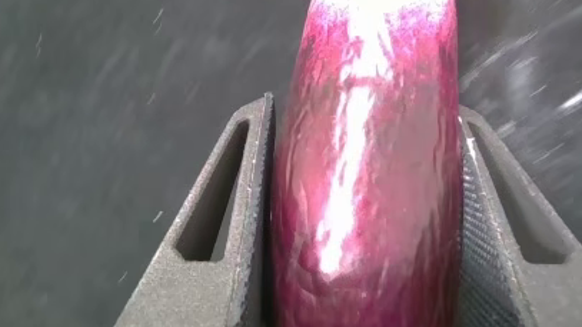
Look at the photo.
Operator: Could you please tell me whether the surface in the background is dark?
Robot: Yes, the background surface is dark grey.
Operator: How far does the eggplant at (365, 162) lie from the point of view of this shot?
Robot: Approximately 0.093 m
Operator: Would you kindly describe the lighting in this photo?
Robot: Bright light from above causes strong glare, with the top centre of the photo washed out.
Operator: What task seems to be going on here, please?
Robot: Gripping a shiny purplish-pink object
